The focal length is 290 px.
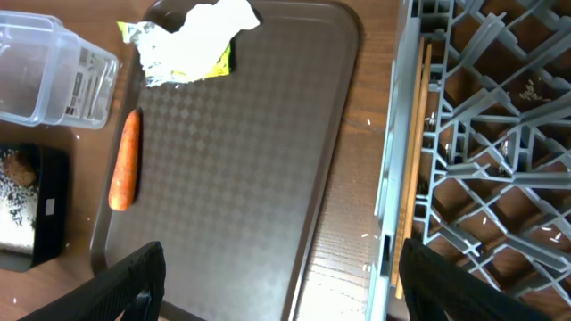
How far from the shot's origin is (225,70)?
1.173 feet

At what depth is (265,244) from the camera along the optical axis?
0.337 m

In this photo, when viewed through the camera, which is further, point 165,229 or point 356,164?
point 165,229

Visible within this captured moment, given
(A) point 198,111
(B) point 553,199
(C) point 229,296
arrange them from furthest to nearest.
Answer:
1. (A) point 198,111
2. (C) point 229,296
3. (B) point 553,199

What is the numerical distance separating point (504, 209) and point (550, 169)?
0.049 metres

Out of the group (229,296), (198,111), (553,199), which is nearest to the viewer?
(553,199)

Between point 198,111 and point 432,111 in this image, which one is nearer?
point 432,111

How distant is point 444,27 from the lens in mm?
286

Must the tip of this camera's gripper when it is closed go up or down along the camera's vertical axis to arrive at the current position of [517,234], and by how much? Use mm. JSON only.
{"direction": "down", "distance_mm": 31}

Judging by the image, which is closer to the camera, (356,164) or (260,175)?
(356,164)

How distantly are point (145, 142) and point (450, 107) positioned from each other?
1.219 ft

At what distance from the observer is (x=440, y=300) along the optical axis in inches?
3.08

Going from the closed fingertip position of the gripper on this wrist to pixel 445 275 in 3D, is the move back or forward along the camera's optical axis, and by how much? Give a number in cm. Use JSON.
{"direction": "back", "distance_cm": 2.0}

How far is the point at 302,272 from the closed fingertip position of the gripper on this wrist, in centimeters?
23.6

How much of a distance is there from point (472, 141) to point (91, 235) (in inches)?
19.84

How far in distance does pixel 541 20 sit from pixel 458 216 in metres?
0.196

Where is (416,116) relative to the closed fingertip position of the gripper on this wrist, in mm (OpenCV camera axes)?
(127, -76, 180)

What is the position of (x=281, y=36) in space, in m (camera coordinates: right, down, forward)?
(-0.001, -0.148, 0.348)

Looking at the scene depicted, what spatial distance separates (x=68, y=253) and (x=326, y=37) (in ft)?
1.584

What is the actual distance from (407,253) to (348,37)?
0.931 ft

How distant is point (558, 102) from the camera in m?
0.204

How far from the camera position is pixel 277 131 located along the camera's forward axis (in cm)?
34.2

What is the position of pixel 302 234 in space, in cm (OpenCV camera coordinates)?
(2.2, 8.4, 32.5)

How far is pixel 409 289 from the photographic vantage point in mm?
93

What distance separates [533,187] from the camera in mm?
235

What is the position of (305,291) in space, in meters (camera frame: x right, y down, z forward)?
(0.026, 0.148, 0.323)

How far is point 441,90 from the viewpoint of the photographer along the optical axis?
0.277 metres
